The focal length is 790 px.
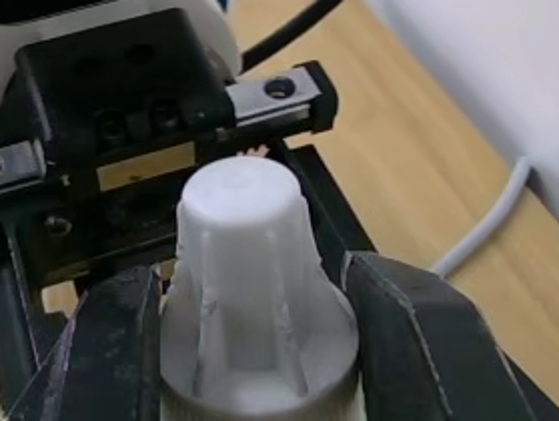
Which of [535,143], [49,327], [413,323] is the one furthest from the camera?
[535,143]

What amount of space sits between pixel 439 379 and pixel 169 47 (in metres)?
0.096

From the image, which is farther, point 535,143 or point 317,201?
point 535,143

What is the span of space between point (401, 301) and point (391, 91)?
412mm

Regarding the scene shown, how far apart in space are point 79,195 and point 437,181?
0.299 metres

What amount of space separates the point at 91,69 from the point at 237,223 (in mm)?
72

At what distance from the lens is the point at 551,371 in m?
0.329

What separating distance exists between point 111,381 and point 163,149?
7.7 cm

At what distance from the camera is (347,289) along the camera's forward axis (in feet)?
0.330

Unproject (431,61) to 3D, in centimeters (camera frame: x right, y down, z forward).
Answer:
(10.1, -10.0, 54.4)

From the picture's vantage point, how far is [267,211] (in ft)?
0.280

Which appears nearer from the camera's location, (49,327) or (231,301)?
(231,301)

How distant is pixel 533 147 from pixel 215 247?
1.266ft

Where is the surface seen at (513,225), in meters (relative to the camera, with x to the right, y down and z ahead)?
(0.111, 0.008, 0.391)

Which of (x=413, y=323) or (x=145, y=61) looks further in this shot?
(x=145, y=61)

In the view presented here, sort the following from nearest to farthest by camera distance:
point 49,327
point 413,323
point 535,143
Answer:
point 413,323, point 49,327, point 535,143

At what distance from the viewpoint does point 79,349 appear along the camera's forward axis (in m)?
0.076

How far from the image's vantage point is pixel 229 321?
8.9 centimetres

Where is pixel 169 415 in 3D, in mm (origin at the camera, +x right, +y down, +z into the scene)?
(-14, 25, 94)

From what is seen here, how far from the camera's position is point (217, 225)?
0.085m

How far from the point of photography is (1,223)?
14.2 centimetres

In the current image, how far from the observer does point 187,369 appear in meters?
0.091

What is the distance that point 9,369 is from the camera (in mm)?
132
